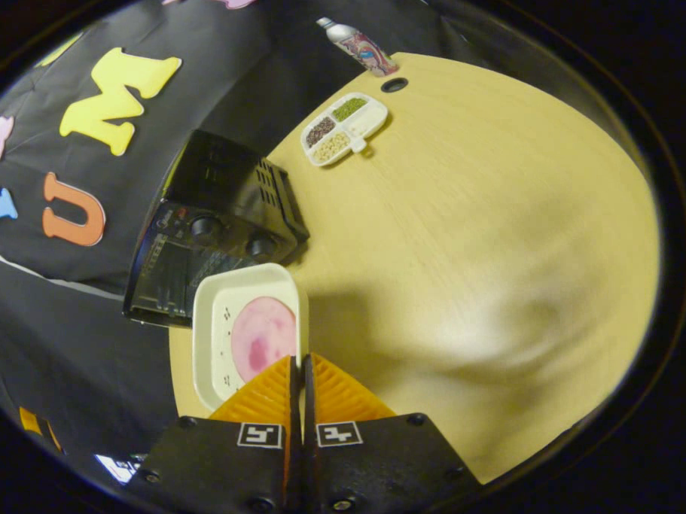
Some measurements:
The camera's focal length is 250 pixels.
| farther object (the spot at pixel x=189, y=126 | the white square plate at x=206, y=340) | The spot at pixel x=189, y=126. |
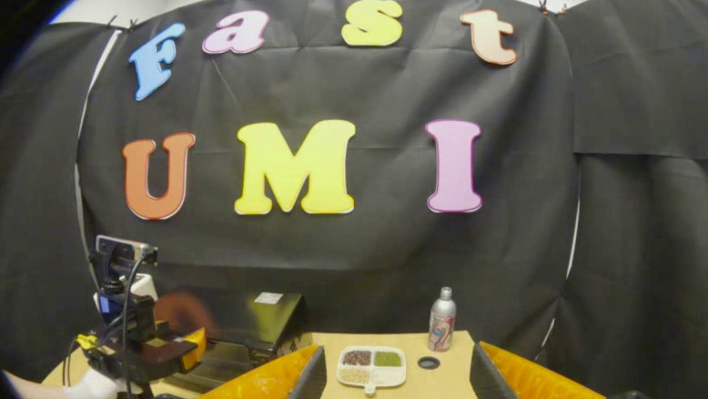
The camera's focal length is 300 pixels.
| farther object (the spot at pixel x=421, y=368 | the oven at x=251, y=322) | The spot at pixel x=421, y=368. |
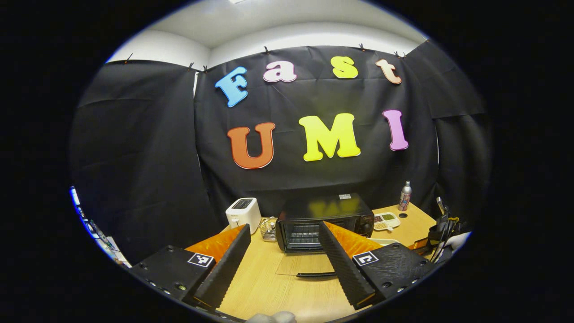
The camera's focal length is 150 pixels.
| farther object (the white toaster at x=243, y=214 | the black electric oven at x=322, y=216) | The white toaster. |
